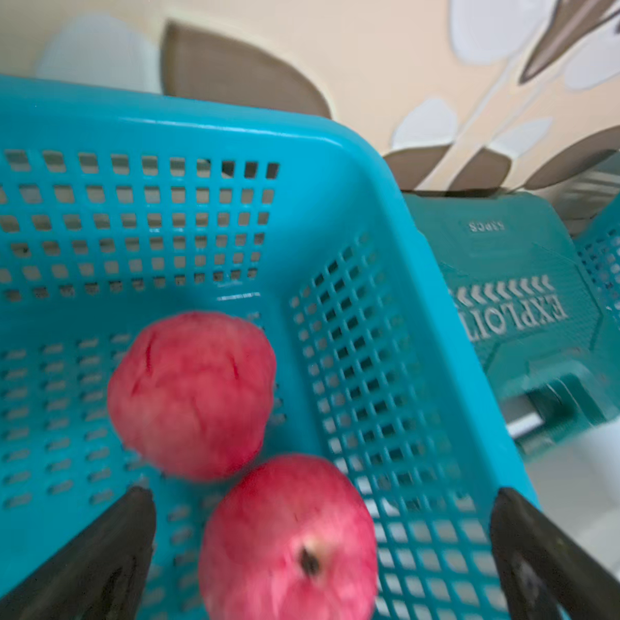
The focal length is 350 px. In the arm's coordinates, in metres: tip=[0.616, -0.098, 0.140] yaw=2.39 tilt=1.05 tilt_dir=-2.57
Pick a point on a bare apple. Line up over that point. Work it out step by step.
Bare apple: at (289, 545)
Where the gripper would land: (284, 509)
Error right in the image ≈ 0.002 m
Error up in the image ≈ -0.011 m
Image right, in the arm's axes = (cos(yaw), sin(yaw)) = (cos(2.39), sin(2.39)) = (-0.731, 0.683)
Image up, in the arm's axes = (-sin(yaw), cos(yaw)) = (-0.683, -0.731)
Move = error right × image right + error up × image up = 0.002 × (-0.731, 0.683) + (-0.011) × (-0.683, -0.731) = (0.006, 0.009) m
Target = tip + move = (0.616, -0.098) + (0.006, 0.009) = (0.622, -0.089) m
Length of the move = √(0.006² + 0.009²) = 0.011 m
Lined up before the move (within 0.02 m)? 0.011 < 0.02, so yes
